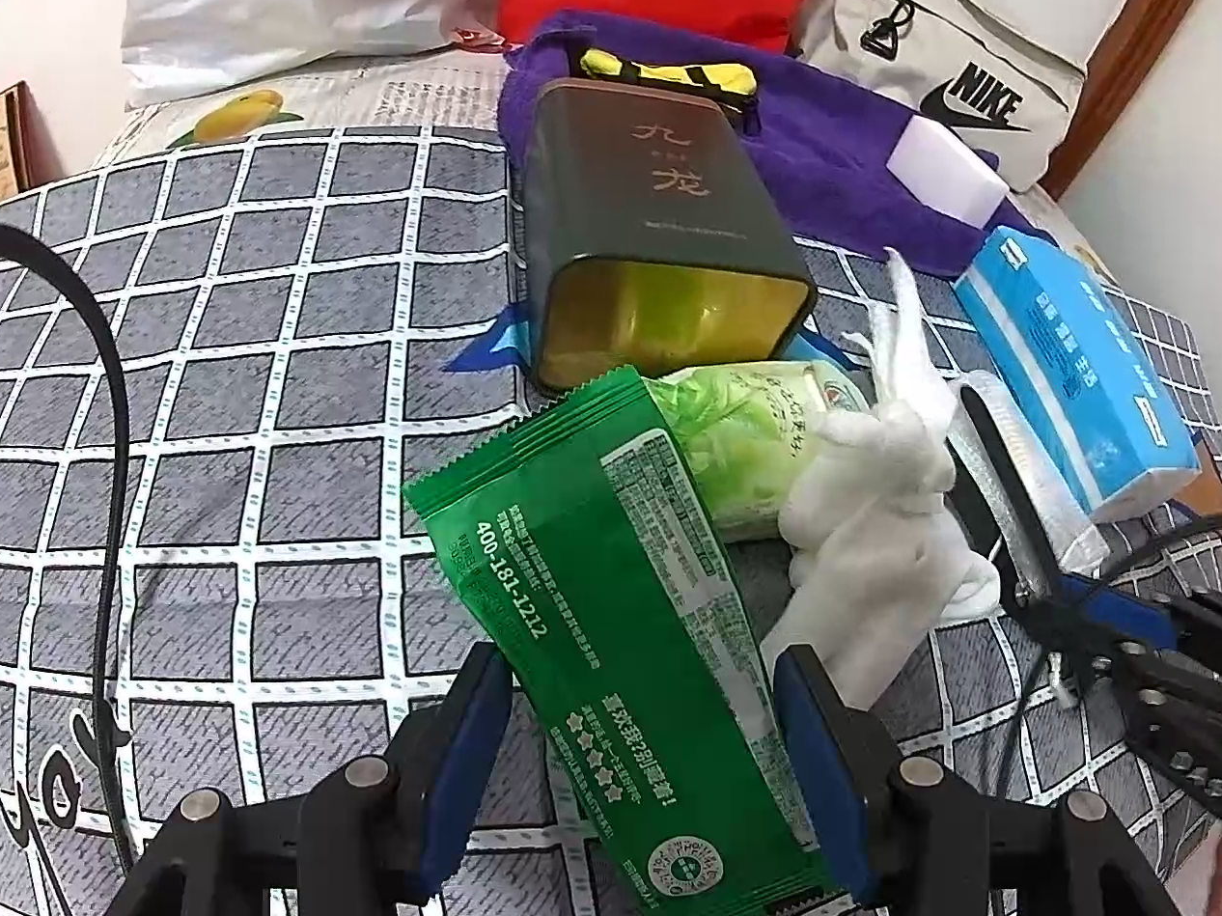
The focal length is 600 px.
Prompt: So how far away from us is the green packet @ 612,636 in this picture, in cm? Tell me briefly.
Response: From the viewpoint of this photo, the green packet @ 612,636 is 10.8 cm away.

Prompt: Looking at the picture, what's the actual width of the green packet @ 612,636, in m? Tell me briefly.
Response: The real-world width of the green packet @ 612,636 is close to 0.045 m.

